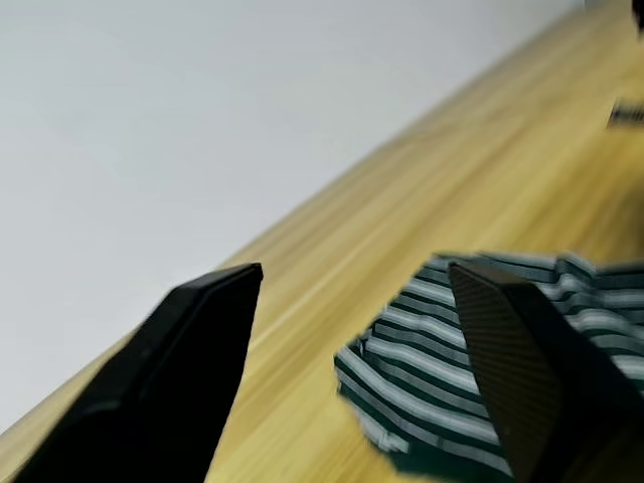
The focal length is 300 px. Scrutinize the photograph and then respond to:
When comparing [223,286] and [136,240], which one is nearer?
[223,286]

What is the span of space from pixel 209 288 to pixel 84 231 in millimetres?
641

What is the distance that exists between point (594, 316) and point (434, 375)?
0.371 feet

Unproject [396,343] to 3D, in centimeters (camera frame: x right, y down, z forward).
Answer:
(6.0, 7.6, 27.1)

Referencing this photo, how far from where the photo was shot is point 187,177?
2.050 feet

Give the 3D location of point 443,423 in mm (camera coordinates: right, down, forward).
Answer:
(75, 109, 201)

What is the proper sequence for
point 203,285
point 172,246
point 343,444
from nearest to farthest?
point 203,285, point 343,444, point 172,246

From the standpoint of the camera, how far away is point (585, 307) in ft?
0.693

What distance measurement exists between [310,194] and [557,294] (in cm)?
61.7

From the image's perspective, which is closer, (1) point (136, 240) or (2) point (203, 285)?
(2) point (203, 285)

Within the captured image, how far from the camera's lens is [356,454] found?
21.9 cm

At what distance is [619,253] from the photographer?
24.3 centimetres

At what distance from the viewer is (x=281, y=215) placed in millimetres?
755

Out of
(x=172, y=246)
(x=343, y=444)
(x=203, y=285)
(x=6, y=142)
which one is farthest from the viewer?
(x=172, y=246)

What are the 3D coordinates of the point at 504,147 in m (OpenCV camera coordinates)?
(0.283, -0.180, 0.496)

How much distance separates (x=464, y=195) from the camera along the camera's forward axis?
444 millimetres

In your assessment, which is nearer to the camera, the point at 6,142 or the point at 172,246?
the point at 6,142

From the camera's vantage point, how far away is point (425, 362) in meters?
0.241

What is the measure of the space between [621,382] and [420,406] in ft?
0.625

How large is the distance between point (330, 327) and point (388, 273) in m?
0.102

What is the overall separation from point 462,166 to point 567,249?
0.942 feet

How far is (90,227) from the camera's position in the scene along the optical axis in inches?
21.90

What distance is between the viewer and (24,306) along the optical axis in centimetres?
52.6
